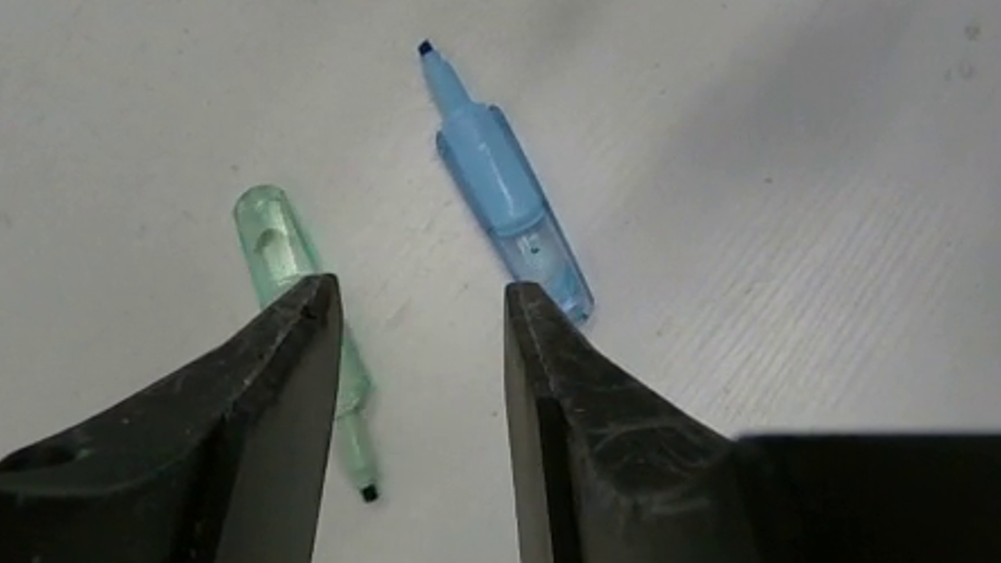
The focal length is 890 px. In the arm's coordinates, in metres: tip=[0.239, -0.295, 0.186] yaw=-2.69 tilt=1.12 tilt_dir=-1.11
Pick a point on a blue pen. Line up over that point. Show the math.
Blue pen: at (484, 159)
Spot straight below the gripper: (450, 358)
Offset right in the picture ~ 0.013 m
Offset up in the picture ~ 0.067 m
Picture right, in the arm's axes = (cos(yaw), sin(yaw)) = (cos(-2.69), sin(-2.69)) = (-0.900, -0.436)
Picture up, in the arm's axes = (-sin(yaw), cos(yaw)) = (0.436, -0.900)
Move = offset right * picture right + offset up * picture up = 0.013 * (-0.900, -0.436) + 0.067 * (0.436, -0.900) = (0.018, -0.066) m
Target = tip + move = (0.239, -0.295) + (0.018, -0.066) = (0.257, -0.361) m
Length of the move = sqrt(0.018**2 + (-0.066)**2) = 0.068 m
Lined up to begin with (within 0.02 m)? 0.068 >= 0.02, so no
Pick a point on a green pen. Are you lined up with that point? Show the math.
Green pen: at (279, 249)
Spot straight below the gripper: (450, 358)
Offset right in the picture ~ -0.063 m
Offset up in the picture ~ 0.038 m
Picture right, in the arm's axes = (cos(yaw), sin(yaw)) = (cos(-2.69), sin(-2.69)) = (-0.900, -0.436)
Picture up, in the arm's axes = (-sin(yaw), cos(yaw)) = (0.436, -0.900)
Move = offset right * picture right + offset up * picture up = -0.063 * (-0.900, -0.436) + 0.038 * (0.436, -0.900) = (0.073, -0.007) m
Target = tip + move = (0.239, -0.295) + (0.073, -0.007) = (0.312, -0.302) m
Length of the move = sqrt(0.073**2 + (-0.007)**2) = 0.073 m
Lined up (within 0.02 m)? 0.073 >= 0.02, so no
